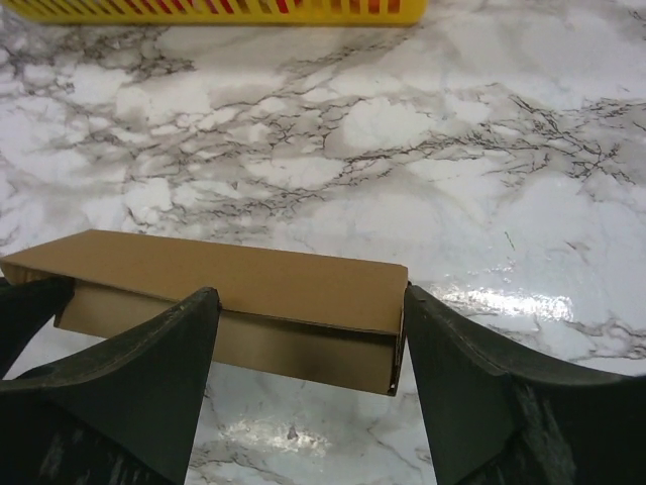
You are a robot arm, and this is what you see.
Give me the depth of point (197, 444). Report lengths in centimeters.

Close to 26.9 cm.

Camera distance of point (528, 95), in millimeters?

Maybe 280 mm.

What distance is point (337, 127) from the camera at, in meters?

Maybe 0.303 m.

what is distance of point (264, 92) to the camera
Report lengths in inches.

Somewhere near 12.7 in.

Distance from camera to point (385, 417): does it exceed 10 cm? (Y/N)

Y.

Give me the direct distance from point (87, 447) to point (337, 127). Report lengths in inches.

About 10.6 in.

